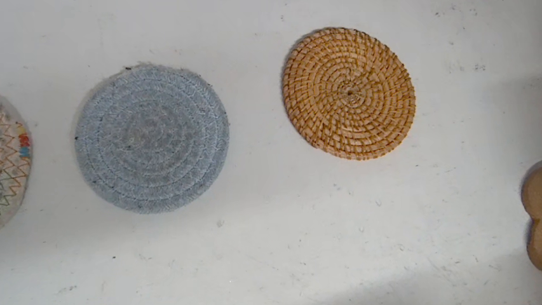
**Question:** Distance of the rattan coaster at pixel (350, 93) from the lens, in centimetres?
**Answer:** Roughly 33.6 centimetres

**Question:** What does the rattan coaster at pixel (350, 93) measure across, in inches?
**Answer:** Roughly 4.3 inches

